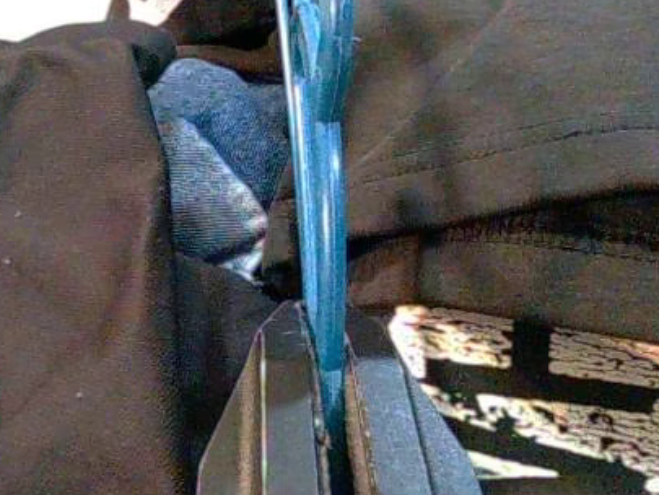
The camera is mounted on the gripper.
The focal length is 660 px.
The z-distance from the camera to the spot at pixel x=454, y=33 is 150 millimetres.
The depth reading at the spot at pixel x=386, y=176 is 131 millimetres.
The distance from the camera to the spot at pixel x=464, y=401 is 132 millimetres.
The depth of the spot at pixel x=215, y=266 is 142 millimetres.
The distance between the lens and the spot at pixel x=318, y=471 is 70 millimetres.
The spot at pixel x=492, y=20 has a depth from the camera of 146 millimetres.
